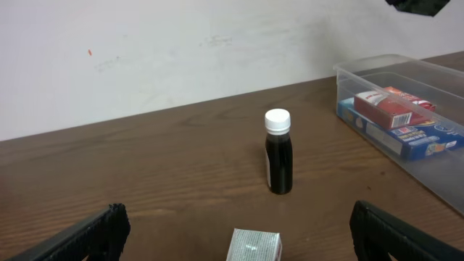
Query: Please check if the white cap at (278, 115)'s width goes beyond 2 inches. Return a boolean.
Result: false
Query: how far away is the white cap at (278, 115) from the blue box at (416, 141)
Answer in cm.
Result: Around 18.3 centimeters, point to point.
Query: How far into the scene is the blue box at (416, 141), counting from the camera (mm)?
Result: It's 295 millimeters away.
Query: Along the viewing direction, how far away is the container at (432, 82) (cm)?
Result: Around 37.7 centimeters.
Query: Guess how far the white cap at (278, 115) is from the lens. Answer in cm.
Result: About 27.8 centimeters from the camera.
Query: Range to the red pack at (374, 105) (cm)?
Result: I'd say 36.0 centimeters.
